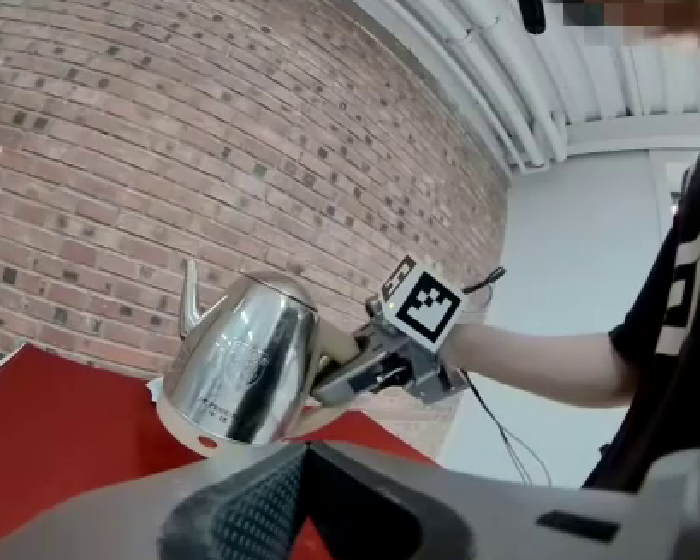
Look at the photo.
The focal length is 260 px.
Question: The point at (153, 124) is further than the kettle at (245, 360) by how much? In millimeters, please.
Answer: 325

Question: From where this photo was taken, how far away is the point at (361, 350)? In millimeters, please.
Answer: 290

Question: Give me the range from the camera to the point at (396, 117). In millimeters, please.
Answer: 1125

Question: Work out how far the point at (284, 393) is from the camera's viewpoint. In millimeters, please.
Answer: 239

Question: Depth of the point at (296, 357) from the viewer? In millimeters, please.
Answer: 250

Question: Please report how much more distance separates the camera from the point at (423, 247) than from the point at (247, 220). In millimeters, please.
Answer: 516

